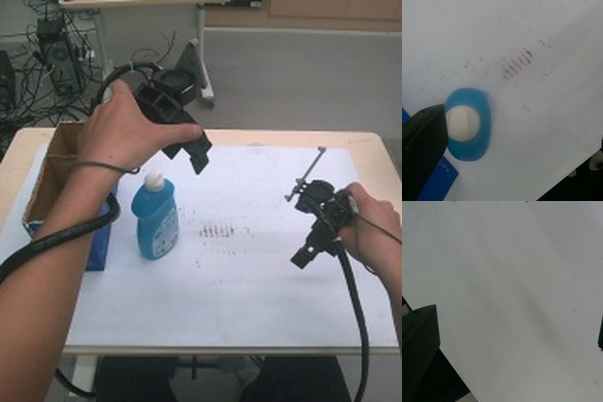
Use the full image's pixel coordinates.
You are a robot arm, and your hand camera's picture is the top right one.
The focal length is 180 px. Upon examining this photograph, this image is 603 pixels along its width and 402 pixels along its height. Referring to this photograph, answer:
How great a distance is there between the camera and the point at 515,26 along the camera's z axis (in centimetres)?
35.5

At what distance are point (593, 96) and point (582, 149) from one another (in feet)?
0.36

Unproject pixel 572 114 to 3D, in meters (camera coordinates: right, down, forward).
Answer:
(0.140, 0.028, 0.359)

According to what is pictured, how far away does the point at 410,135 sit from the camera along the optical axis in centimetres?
6.9

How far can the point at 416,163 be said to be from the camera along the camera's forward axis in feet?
0.23

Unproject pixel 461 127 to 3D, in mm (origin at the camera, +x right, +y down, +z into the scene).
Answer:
(-36, 24, 161)

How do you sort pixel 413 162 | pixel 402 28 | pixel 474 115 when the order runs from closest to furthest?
pixel 413 162 < pixel 474 115 < pixel 402 28

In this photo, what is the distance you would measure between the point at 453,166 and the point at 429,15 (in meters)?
0.29

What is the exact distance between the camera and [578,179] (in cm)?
49.7

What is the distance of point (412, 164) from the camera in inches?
2.64

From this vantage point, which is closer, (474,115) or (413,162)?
(413,162)

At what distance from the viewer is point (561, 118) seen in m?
0.36

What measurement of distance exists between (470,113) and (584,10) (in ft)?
1.10

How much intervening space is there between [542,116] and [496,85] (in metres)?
0.11

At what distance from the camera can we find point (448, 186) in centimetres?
29.4

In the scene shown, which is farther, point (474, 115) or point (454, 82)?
point (454, 82)

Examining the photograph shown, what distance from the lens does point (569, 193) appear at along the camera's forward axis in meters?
0.46
